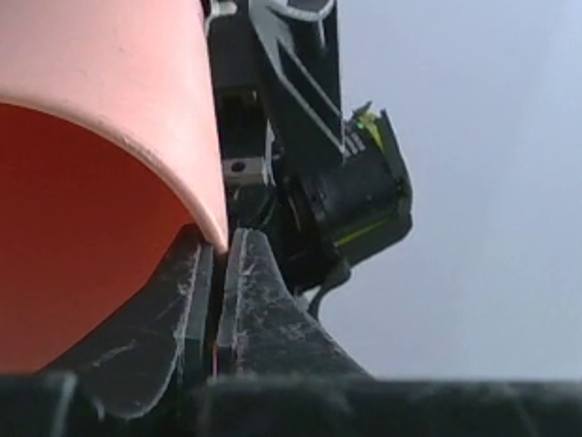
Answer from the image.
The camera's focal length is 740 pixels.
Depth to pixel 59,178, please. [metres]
0.203 m
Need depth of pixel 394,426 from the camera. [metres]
0.034 m
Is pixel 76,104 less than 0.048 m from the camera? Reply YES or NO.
NO
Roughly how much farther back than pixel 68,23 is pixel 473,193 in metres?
0.723 m
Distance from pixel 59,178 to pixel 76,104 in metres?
0.093 m
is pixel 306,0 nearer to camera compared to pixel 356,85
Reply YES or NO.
YES
